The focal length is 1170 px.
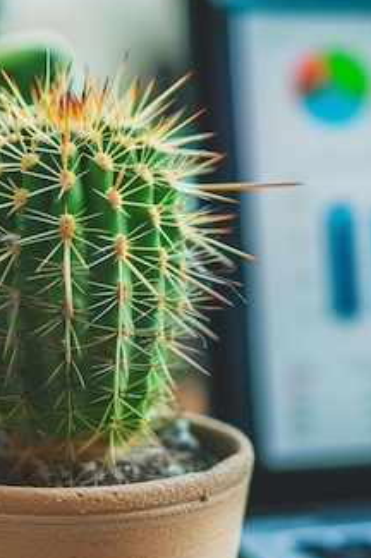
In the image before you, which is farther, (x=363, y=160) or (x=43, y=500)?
(x=363, y=160)

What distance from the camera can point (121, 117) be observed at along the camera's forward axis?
407mm

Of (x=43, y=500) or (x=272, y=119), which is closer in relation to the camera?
(x=43, y=500)

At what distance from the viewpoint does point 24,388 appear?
40 cm

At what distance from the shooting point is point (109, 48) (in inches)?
85.1

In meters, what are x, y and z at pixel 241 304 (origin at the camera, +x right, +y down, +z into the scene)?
(0.03, 0.01, 0.65)

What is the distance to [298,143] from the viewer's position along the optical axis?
2.22 ft

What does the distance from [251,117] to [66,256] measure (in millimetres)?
317

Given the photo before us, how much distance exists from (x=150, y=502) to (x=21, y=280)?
3.3 inches

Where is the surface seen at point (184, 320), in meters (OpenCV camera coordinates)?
(0.00, 0.01, 0.42)

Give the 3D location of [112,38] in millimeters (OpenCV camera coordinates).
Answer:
(-133, -439, 2167)

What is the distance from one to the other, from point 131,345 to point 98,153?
6 centimetres

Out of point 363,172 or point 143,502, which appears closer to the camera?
point 143,502

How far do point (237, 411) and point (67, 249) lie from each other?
11.6 inches

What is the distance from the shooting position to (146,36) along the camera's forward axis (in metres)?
2.16

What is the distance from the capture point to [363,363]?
2.21ft

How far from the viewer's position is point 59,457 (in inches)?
15.9

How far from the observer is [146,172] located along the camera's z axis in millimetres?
388

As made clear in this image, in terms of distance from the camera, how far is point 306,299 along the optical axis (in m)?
0.67

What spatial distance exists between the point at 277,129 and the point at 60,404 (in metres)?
0.32
